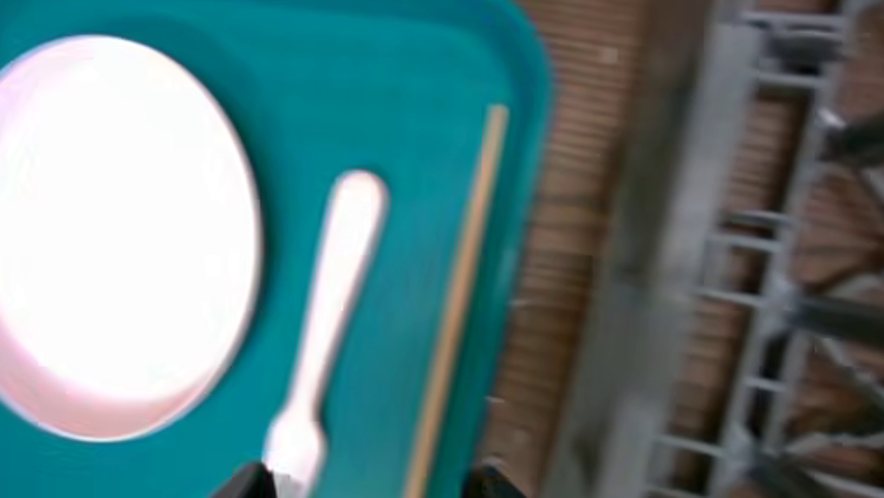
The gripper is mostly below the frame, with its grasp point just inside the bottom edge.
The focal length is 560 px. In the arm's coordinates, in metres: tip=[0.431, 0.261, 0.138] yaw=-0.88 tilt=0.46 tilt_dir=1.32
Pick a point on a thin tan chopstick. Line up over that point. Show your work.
Thin tan chopstick: at (437, 387)
Where the gripper would land: (462, 356)
Error right in the image ~ -0.010 m
Error up in the image ~ -0.014 m
Image right, in the arm's axes = (cos(yaw), sin(yaw)) = (cos(-0.88), sin(-0.88)) = (0.637, -0.771)
Image up, in the arm's axes = (-sin(yaw), cos(yaw)) = (0.771, 0.637)
Move = error right * image right + error up * image up = -0.010 * (0.637, -0.771) + (-0.014) * (0.771, 0.637) = (-0.017, -0.001) m
New position = tip + move = (0.431, 0.261) + (-0.017, -0.001) = (0.414, 0.260) m
Length of the move = sqrt((-0.017)**2 + (-0.001)**2) = 0.017 m
Lined up already (within 0.02 m)? 0.017 < 0.02, so yes
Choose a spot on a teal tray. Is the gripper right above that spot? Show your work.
Teal tray: at (357, 75)
Where the gripper would land: (462, 356)
Error right in the image ~ -0.047 m
Error up in the image ~ 0.116 m
Image right, in the arm's axes = (cos(yaw), sin(yaw)) = (cos(-0.88), sin(-0.88)) = (0.637, -0.771)
Image up, in the arm's axes = (-sin(yaw), cos(yaw)) = (0.771, 0.637)
Move = error right * image right + error up * image up = -0.047 * (0.637, -0.771) + 0.116 * (0.771, 0.637) = (0.059, 0.110) m
New position = tip + move = (0.431, 0.261) + (0.059, 0.110) = (0.490, 0.371) m
Length of the move = sqrt(0.059**2 + 0.110**2) = 0.125 m
Lined up (within 0.02 m)? 0.125 >= 0.02, so no
